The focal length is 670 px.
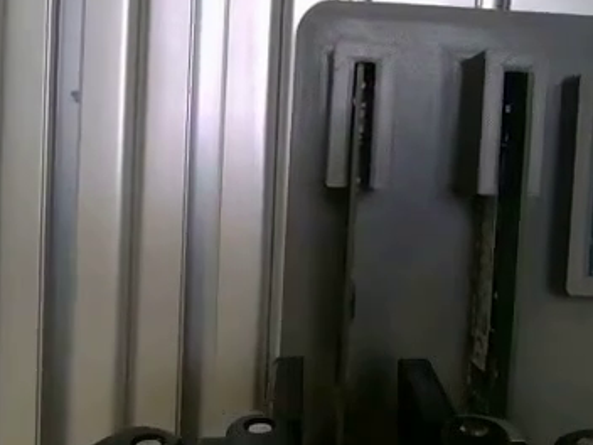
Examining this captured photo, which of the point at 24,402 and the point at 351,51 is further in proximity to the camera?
the point at 24,402

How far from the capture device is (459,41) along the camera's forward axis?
0.581 feet

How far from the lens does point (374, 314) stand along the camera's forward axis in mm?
184

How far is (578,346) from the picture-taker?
0.186 metres

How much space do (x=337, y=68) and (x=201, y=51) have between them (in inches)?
1.95

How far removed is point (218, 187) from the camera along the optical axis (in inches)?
7.48

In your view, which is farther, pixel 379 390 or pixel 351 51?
pixel 379 390

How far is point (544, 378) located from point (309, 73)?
0.350ft

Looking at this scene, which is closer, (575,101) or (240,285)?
(575,101)

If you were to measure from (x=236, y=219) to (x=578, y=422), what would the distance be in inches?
4.38

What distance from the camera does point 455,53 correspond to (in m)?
0.177

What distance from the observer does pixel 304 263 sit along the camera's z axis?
183 mm

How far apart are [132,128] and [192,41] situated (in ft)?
0.099

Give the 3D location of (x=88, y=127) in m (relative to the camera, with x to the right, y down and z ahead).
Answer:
(-0.059, -0.027, 0.187)

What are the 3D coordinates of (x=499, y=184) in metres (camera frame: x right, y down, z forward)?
(0.050, -0.009, 0.162)

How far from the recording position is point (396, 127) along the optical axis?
17.9cm

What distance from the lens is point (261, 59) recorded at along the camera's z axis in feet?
0.607

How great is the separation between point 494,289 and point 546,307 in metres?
0.027

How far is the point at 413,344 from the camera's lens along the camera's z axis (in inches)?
7.28

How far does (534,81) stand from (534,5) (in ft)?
0.142

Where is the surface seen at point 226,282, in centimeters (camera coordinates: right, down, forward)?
(-2.0, 1.7, 19.1)
